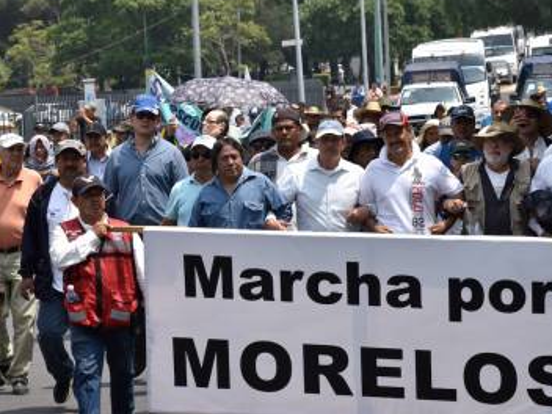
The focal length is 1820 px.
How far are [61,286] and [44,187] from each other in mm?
675

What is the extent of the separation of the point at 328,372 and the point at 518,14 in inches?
2250

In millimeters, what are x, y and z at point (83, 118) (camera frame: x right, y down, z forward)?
(-2270, -1048, 21662)

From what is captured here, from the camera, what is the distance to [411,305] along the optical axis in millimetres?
9256

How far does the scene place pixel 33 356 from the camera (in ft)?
47.9

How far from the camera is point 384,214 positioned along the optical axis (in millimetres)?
10874

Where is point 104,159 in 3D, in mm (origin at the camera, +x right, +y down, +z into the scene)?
(-1366, -381, 14586)

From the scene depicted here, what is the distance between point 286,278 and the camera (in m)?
9.48

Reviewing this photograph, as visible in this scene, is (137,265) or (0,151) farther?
(0,151)

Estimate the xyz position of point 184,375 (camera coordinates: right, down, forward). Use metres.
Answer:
(-0.49, 0.90, 9.72)

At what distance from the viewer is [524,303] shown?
909 centimetres

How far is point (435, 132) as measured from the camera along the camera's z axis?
16641mm

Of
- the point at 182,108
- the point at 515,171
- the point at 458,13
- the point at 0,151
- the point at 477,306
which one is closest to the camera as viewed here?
the point at 477,306

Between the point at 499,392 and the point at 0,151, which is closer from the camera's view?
the point at 499,392

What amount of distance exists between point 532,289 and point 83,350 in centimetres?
234

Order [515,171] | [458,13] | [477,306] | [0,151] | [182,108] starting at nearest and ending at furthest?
[477,306] → [515,171] → [0,151] → [182,108] → [458,13]

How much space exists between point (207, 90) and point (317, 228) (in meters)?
15.0

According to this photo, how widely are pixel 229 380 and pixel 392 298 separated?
1.01m

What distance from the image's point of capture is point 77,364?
951 centimetres

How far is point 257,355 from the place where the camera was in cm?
958

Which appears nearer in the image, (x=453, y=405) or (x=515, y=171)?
(x=453, y=405)

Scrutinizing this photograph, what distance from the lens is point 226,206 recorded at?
420 inches

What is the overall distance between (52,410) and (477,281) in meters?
3.57
